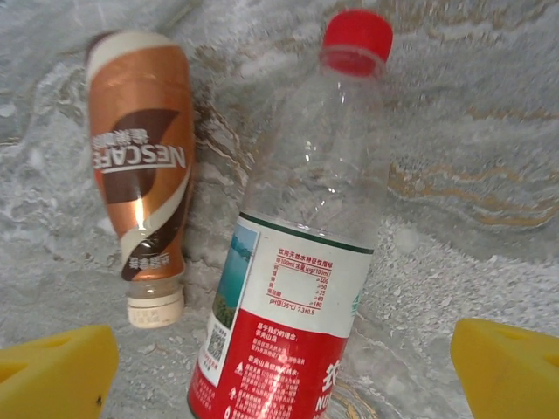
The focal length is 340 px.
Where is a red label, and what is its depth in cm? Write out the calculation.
Pixel: (280, 370)
Endpoints: (224, 364), (330, 395)
Span in the image = √((330 - 224)² + (395 - 364)²) = 110 px
Physical span ≈ 4.7 cm
Depth = focal length · physical span / span in the image = 340 · 4.7 / 110 = 14.5 cm
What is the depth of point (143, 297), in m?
0.192
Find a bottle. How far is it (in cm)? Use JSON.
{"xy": [295, 270], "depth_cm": 13.3}
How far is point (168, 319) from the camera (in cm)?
19.7
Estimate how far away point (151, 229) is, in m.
0.188
